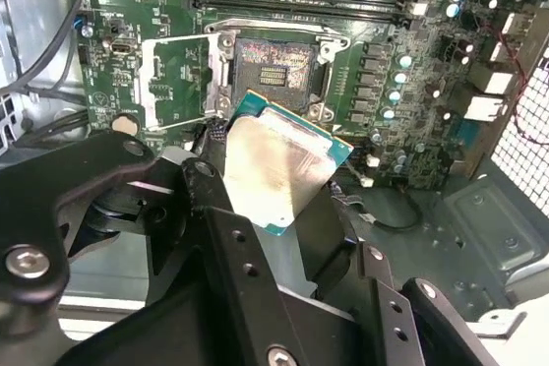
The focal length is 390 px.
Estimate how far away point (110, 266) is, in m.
0.243
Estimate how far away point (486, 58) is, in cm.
26.6
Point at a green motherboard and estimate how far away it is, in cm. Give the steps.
Position in the image: (373, 49)
Endpoints: (83, 74), (512, 74)
Span in the image = 512 - 83 = 429 px
Real span: about 30.2 cm
Distance from the camera = focal length * real span / span in the image = 390 * 30.2 / 429 = 27.5 cm
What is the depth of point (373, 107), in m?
0.302
